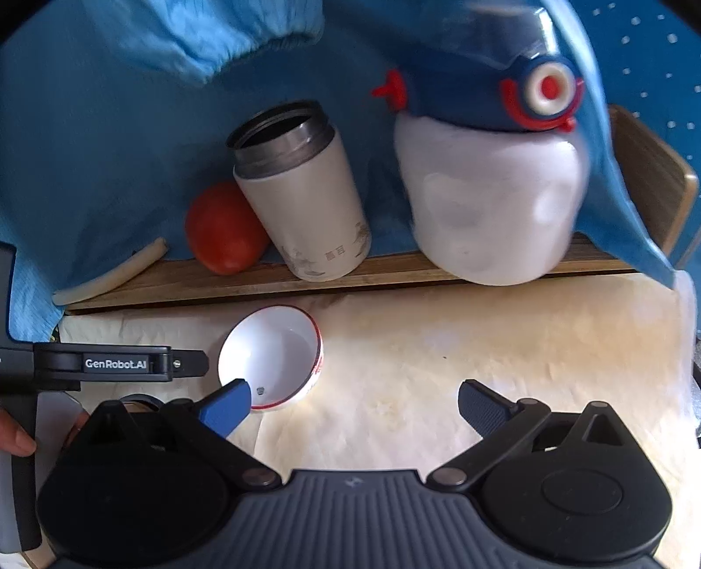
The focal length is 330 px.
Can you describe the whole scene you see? My black gripper with blue pads is open at the bottom of the view, above a cream-coloured covering with a white bowl on it. Behind that, a wooden ledge draped with blue fabric holds a pale curved stick-like object, a red round object, an open white tumbler with a metal rim, and a big white container with a blue and red top. On the left, part of a hand is visible by a black device labelled GenRobot.AI.
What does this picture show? It shows my gripper's open jaws over a pale covered surface with a small white bowl on it, and a wooden ledge behind holding a tumbler, a red round object and a large white container with a blue top.
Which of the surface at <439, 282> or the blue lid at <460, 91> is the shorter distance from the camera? blue lid at <460, 91>
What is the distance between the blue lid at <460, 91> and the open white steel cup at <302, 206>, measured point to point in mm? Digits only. 94
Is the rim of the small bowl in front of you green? No, the small bowl's rim is red.
